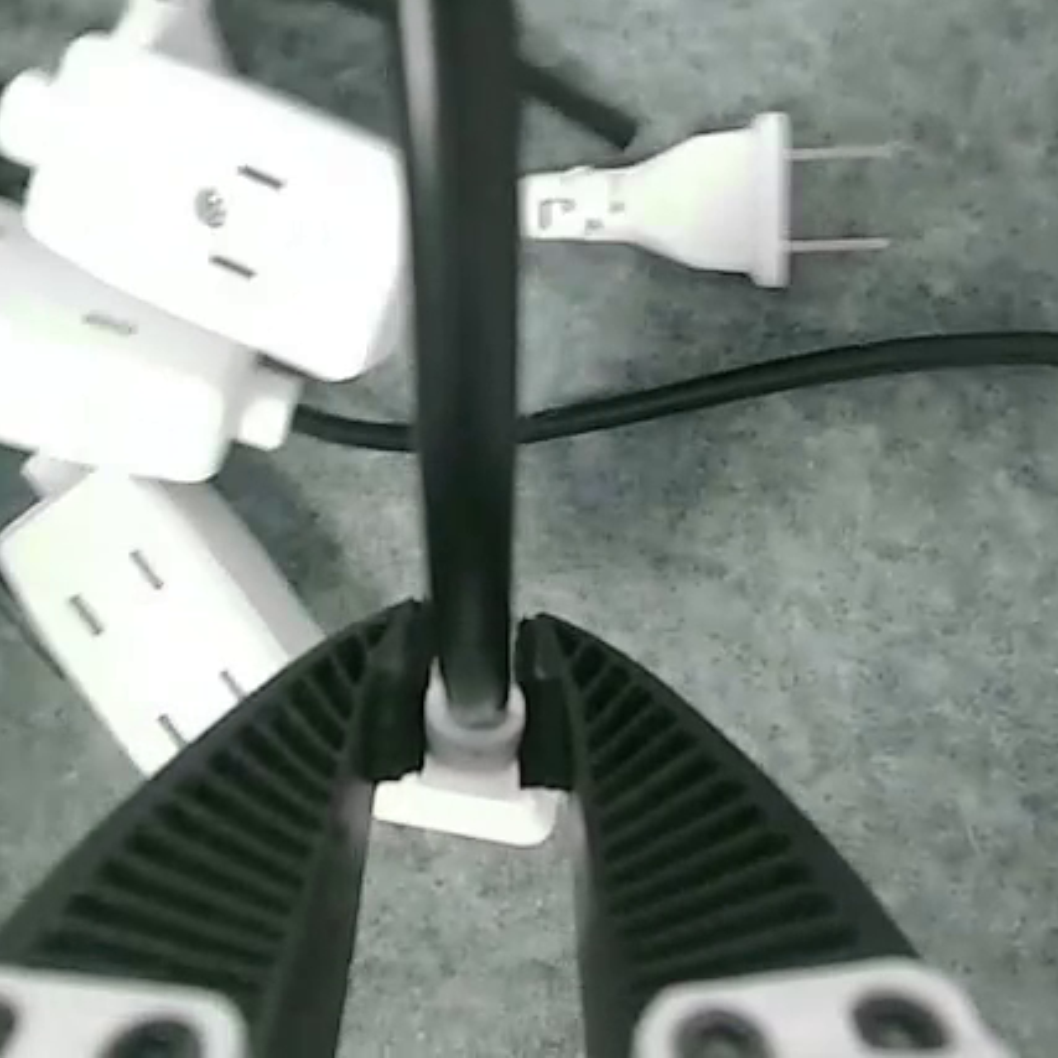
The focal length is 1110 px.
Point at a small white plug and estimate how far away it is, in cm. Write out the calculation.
Location: (147, 588)
Edges: (52, 653), (233, 513)
Apparent span = sqrt((233 - 52)**2 + (653 - 513)**2) = 229 px
Real span ~ 3.3 cm
Distance from the camera = focal length * real span / apparent span = 1110 * 3.3 / 229 = 16.0 cm
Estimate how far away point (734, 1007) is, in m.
0.075
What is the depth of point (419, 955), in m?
0.190
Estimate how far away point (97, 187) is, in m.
0.145
